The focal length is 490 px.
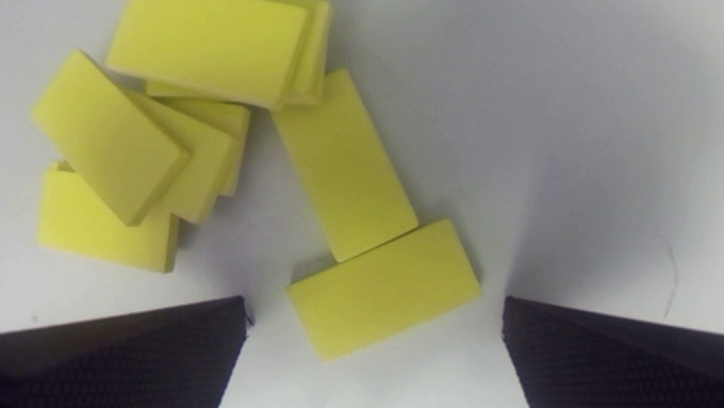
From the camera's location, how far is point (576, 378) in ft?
0.26

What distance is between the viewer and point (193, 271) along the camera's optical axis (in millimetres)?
120

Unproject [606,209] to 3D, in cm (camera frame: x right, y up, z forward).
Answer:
(6.3, -0.2, 11.6)

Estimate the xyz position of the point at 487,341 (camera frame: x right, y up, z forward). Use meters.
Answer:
(0.031, -0.035, 0.116)

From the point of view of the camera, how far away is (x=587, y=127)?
0.12m

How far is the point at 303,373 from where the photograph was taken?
0.12 m

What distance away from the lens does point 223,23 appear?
9.3 cm

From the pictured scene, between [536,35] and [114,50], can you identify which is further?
[536,35]

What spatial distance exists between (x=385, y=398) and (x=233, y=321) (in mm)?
43

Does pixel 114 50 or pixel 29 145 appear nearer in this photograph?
pixel 114 50

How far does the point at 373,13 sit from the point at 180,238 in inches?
3.01

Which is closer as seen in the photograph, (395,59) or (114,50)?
(114,50)

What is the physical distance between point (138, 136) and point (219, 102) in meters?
0.02

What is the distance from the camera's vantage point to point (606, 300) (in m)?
0.12

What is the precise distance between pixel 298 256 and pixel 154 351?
51mm

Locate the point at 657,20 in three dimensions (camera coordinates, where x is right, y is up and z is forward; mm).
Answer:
(86, 53, 116)

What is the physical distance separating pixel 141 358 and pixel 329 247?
0.191ft

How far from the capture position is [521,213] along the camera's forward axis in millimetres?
117

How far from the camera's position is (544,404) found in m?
0.09

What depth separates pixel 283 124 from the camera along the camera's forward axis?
114mm

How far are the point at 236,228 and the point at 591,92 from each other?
98 millimetres
